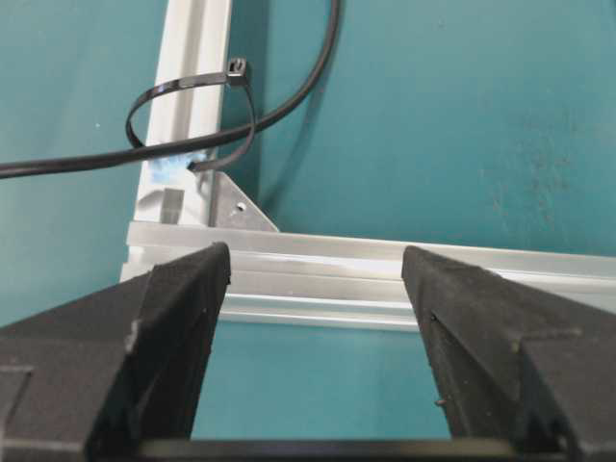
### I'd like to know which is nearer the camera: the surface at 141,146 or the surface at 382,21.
surface at 141,146

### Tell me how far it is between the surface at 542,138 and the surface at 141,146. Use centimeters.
21.2

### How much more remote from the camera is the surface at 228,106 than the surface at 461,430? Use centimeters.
19.1

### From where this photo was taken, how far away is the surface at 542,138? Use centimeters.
33.6

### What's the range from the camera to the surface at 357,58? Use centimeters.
34.5

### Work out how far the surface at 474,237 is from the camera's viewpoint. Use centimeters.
30.2

